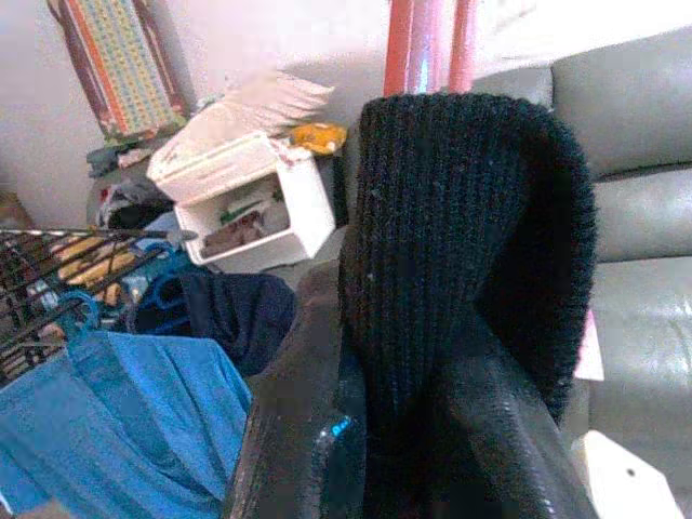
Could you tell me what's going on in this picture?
In a cluttered living space with a grey sofa and laundry around, a gripper is holding up a piece of dark ribbed cloth.
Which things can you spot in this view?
I can see a dark ribbed fabric, gripper fingers, a grey sofa, a white bin, a black wire rack, blue cloth on a hanger and some other clothes.
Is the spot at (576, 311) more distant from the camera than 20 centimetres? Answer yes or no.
No
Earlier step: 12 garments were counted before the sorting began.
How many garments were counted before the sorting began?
12 garments were counted before the sorting began.
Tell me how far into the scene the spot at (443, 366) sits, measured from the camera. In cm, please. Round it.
6 centimetres
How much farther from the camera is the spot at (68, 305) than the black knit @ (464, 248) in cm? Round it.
71 centimetres
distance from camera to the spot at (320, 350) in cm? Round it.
6 centimetres
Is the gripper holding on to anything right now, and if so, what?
Yes, it is holding a piece of black ribbed fabric between its fingers.
